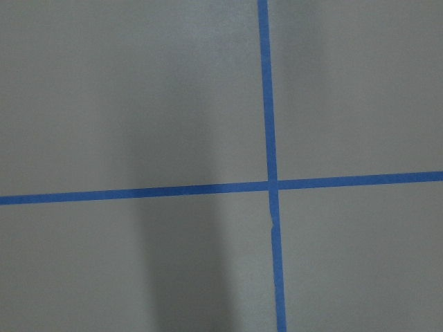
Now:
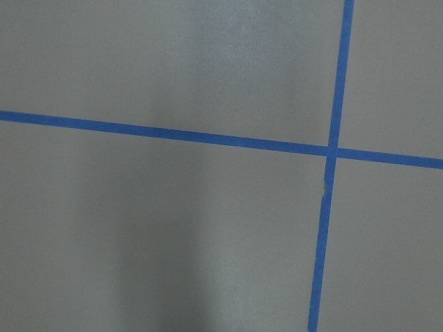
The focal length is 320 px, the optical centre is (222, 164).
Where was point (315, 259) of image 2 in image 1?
[275, 287]
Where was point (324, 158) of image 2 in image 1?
[267, 192]
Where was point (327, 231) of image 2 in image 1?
[281, 260]
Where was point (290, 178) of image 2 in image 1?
[237, 216]
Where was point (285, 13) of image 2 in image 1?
[205, 62]
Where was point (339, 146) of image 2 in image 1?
[278, 178]
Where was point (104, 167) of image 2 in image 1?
[71, 232]
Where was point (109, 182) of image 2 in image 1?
[78, 245]
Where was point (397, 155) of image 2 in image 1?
[337, 178]
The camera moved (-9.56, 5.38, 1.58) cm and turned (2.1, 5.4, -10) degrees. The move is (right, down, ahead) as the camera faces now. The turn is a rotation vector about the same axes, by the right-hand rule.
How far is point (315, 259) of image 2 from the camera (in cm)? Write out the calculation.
Match in image 1: (275, 287)
Lens distortion: small
With the camera's turn undone = (275, 287) rotated by (-2.1, -5.4, 10) degrees = (222, 304)
Shift in x = 222 - 315 = -93 px
Pixels from centre = 222 - 222 = 0 px
Depth = (focal length · move right - pixels from centre · move ahead) / shift = (320 · (-9.56) - 0 · 1.58) / (-93) = (-3059.2 - 0) / (-93) = -3059.2 / (-93) = 32.9 cm
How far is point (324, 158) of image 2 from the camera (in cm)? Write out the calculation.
Match in image 1: (267, 192)
Lens distortion: small
With the camera's turn undone = (267, 192) rotated by (-2.1, -5.4, 10) degrees = (230, 208)
Shift in x = 230 - 324 = -94 px
Pixels from centre = 230 - 222 = 8 px
Depth = (focal length · move right - pixels from centre · move ahead) / shift = (320 · (-9.56) - 8 · 1.58) / (-94) = (-3059.2 - 12.64) / (-94) = -3071.84 / (-94) = 32.7 cm
